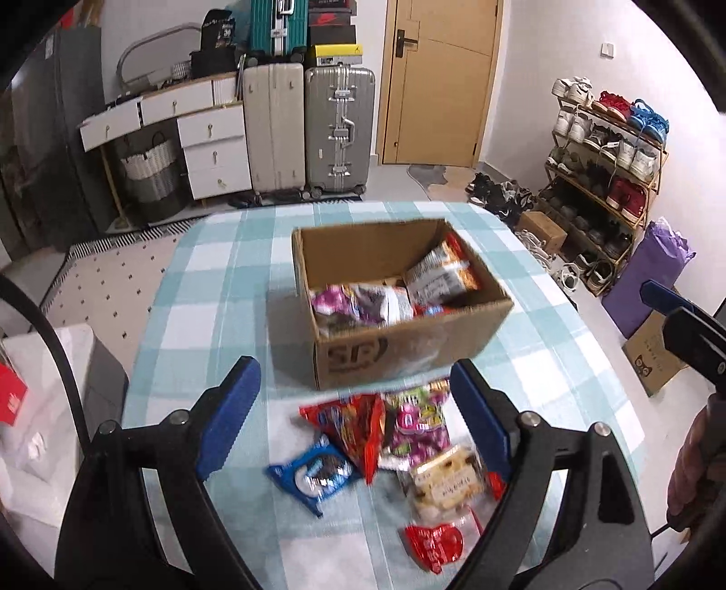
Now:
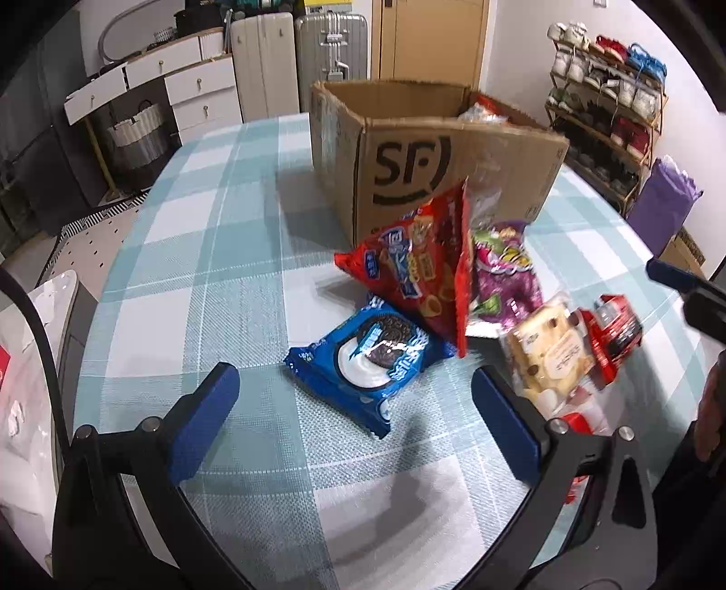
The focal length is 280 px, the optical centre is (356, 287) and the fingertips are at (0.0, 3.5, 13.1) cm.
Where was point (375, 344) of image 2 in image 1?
[317, 473]
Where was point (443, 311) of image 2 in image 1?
[359, 461]
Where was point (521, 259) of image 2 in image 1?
[435, 418]
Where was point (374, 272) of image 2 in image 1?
[324, 422]
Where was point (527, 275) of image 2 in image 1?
[434, 432]
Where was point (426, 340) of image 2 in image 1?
[351, 470]
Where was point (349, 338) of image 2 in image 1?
[303, 466]
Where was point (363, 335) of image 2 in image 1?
[311, 466]
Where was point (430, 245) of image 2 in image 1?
[353, 425]
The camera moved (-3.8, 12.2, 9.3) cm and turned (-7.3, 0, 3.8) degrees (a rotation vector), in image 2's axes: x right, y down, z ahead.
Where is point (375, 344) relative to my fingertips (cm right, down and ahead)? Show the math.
Same point in image 1: (317, 473)
Lens distortion: too large to triangulate
Depth by eye: about 16.3 cm
Right of the camera = (x - centre x) * depth / focal length = (375 - 356) * 16.3 / 280 = 1.1 cm
Down from the camera = (y - centre y) * depth / focal length = (344 - 287) * 16.3 / 280 = 3.3 cm
From the fingertips = (right, down, depth) - fingertips = (1.1, 3.3, 16.3) - (0.0, 3.5, 13.1) = (1.1, -0.2, 3.2) cm
Between the fingers? no
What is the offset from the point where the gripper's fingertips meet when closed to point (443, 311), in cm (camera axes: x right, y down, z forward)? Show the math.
Same point in image 1: (359, 461)
Lens distortion: too large to triangulate
Depth by eye: about 16.1 cm
Right of the camera: about 5.2 cm
Down from the camera: about 1.4 cm
From the fingertips = (right, down, depth) - fingertips = (5.2, 1.4, 16.1) - (0.0, 3.5, 13.1) = (5.2, -2.1, 3.0) cm
Between the fingers? no
